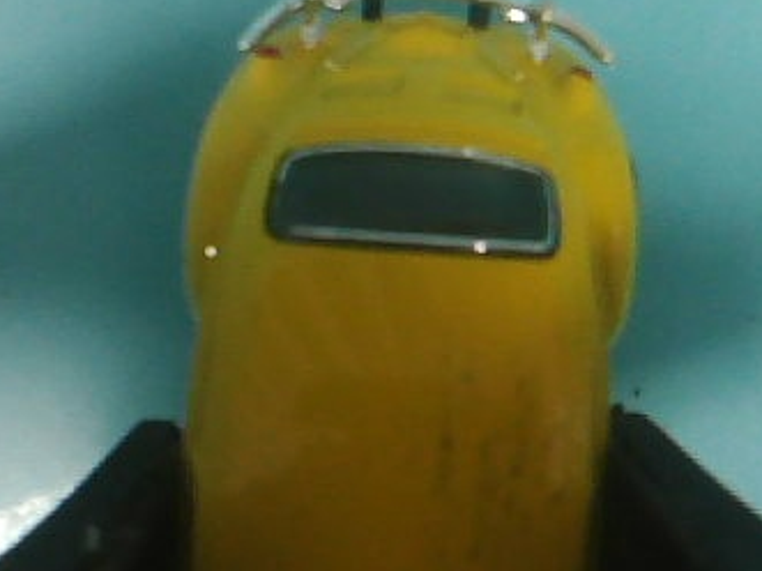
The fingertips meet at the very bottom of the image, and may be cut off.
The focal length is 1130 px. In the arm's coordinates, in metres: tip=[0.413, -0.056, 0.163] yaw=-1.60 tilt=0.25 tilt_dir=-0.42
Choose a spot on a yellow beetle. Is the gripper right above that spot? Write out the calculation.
Yellow beetle: pixel (415, 206)
Going straight down, the gripper lands at: (384, 558)
Offset right in the image ~ 0.001 m
Offset up in the image ~ 0.036 m
Image right, in the arm's axes = (cos(yaw), sin(yaw)) = (cos(-1.60), sin(-1.60)) = (-0.029, -1.000)
Image up, in the arm's axes = (-sin(yaw), cos(yaw)) = (1.000, -0.029)
Move = offset right * image right + offset up * image up = 0.001 * (-0.029, -1.000) + 0.036 * (1.000, -0.029) = (0.036, -0.002) m
Target = tip + move = (0.413, -0.056) + (0.036, -0.002) = (0.449, -0.058) m
Length of the move = sqrt(0.036**2 + (-0.002)**2) = 0.036 m
Lined up (within 0.02 m)? 0.036 >= 0.02, so no
